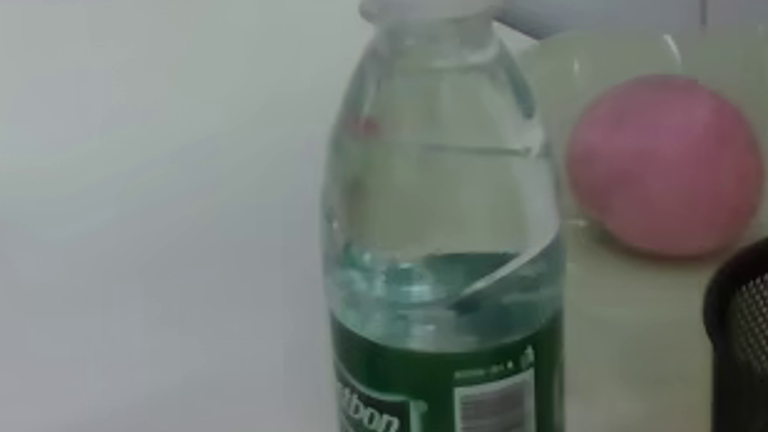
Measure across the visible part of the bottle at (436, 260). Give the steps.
Real size ≈ 5.7 cm
Endpoints: (324, 260), (562, 260)
Apparent size = 562 − 324 = 238 px
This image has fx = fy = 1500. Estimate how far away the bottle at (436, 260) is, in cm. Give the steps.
Distance = focal length × real size ÷ apparent size = 1500 × 5.7 ÷ 238 = 35.9 cm
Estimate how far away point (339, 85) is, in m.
0.717
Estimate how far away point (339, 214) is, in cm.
36.4
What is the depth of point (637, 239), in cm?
52.6
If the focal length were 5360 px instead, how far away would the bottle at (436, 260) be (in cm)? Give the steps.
Distance = focal length × real size ÷ apparent size = 5360 × 5.7 ÷ 238 = 128.4 cm
